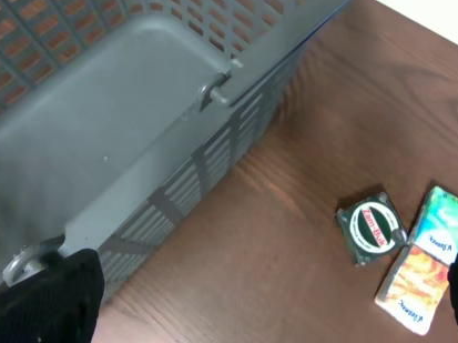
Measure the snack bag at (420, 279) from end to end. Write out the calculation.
Physical size ≈ 7.5 cm
Edges: (397, 319), (434, 258)
Apparent size = √((434 - 397)² + (319 - 258)²) = 71 px
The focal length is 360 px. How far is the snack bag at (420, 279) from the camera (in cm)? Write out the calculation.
Distance = focal length × physical size / apparent size = 360 × 7.5 / 71 = 38.0 cm
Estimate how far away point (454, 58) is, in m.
0.527
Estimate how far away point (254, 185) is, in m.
0.430
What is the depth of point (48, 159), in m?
0.413
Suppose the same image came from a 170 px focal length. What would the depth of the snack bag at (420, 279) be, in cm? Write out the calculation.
Distance = focal length × physical size / apparent size = 170 × 7.5 / 71 = 18.0 cm
